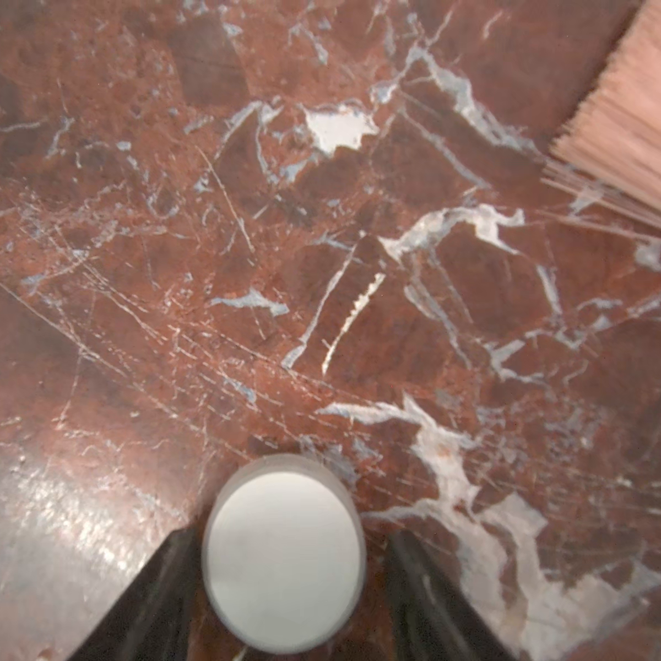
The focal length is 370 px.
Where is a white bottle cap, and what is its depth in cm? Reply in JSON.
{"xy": [283, 554], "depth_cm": 8.7}
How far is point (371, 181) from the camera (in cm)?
11.2
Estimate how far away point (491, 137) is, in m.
0.11
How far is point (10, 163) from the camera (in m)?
0.11
